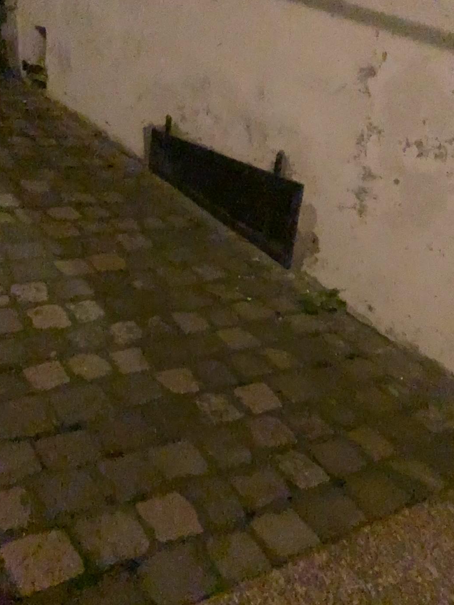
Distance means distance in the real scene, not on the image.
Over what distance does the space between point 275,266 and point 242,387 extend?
62 cm

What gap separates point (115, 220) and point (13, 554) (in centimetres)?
121

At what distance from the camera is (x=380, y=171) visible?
1.70 metres

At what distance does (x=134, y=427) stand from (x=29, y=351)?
31cm

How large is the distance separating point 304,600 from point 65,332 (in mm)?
787

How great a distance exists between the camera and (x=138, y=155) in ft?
8.50

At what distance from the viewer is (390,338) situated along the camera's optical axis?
1.76m

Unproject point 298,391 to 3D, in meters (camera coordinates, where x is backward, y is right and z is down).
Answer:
(-1.48, 0.15, 0.19)

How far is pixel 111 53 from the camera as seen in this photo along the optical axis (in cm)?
264

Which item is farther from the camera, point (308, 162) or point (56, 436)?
point (308, 162)

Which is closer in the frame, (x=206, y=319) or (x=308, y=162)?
(x=206, y=319)

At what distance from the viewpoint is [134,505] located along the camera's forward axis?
113cm

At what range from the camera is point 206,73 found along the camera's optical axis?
2.20 meters

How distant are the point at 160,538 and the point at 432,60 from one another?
3.75ft

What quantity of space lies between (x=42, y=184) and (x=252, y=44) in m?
0.78

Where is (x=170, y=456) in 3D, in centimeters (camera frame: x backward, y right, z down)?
(-124, -10, 27)

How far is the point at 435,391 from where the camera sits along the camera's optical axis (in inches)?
62.1

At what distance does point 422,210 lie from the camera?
162cm

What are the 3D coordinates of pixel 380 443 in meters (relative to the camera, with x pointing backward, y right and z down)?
(-1.37, 0.30, 0.28)

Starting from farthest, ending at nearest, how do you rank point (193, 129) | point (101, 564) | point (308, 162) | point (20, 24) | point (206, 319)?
point (20, 24), point (193, 129), point (308, 162), point (206, 319), point (101, 564)

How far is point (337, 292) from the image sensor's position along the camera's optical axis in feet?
6.18

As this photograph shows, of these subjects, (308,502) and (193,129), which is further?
(193,129)

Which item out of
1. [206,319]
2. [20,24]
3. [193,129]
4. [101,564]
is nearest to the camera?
[101,564]
